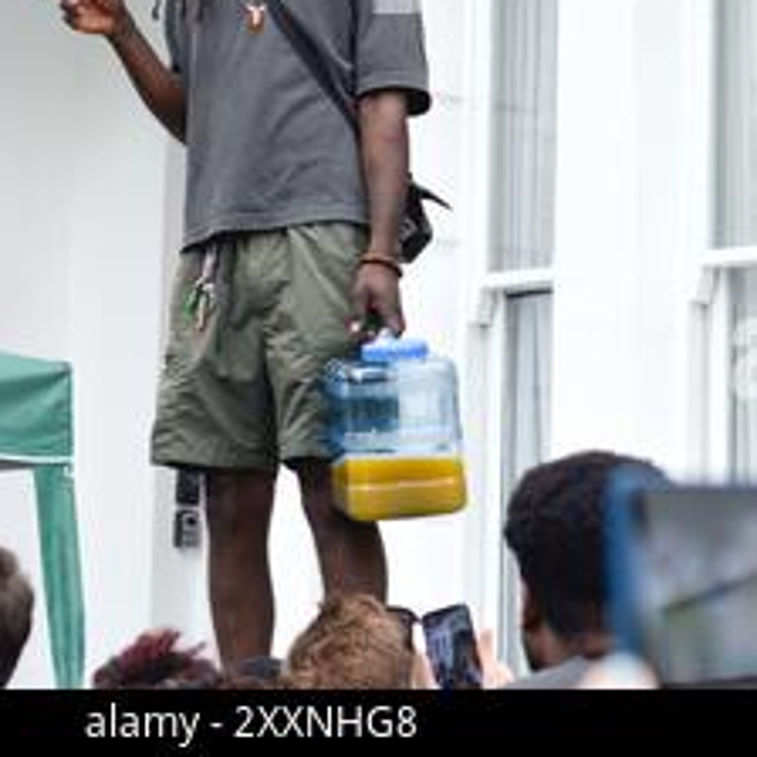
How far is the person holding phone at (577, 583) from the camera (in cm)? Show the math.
Edges: (597, 450), (526, 686)
Physical size parallel to the image plane ≈ 30.1 cm
Apparent size = √((597 − 526)² + (686 − 450)²) = 246 px
Focal length ≈ 6600 px
Depth = focal length × physical size / apparent size = 6600 × 30.1 / 246 = 807.6 cm
